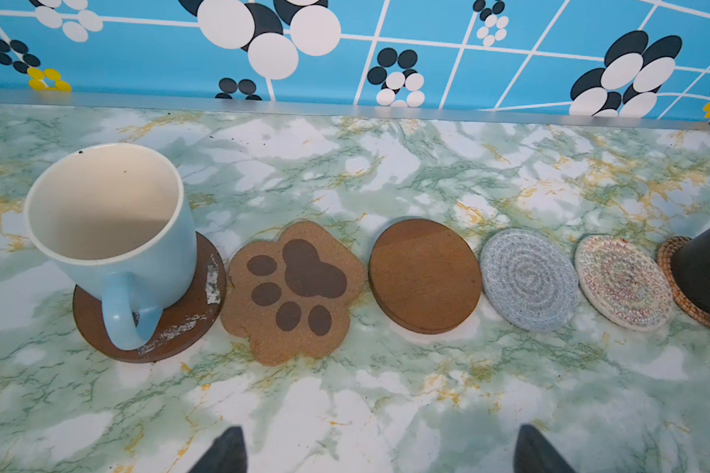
If a tool sits on the left side of the dark brown disc in the camera's view and pushes it sideways, will the dark brown disc move away from the gripper?
[A] yes [B] no
-> B
A scan reads the image's pixels row by row starting from the bottom. Which does it reach first, the dark brown disc or the light blue mug?
[A] the dark brown disc [B] the light blue mug
-> A
Suppose the picture is shown in a mirror. Does the dark brown disc then appear on the right?
[A] yes [B] no
-> A
If the light blue mug were slid sideways to the farther side edge of the photo, which edge would it reach, left or right?
[A] right [B] left
-> A
Imagine wiping the image blank with a sideways stroke beginning at the right border. Does the light blue mug vanish ahead of the centre point?
[A] yes [B] no
-> B
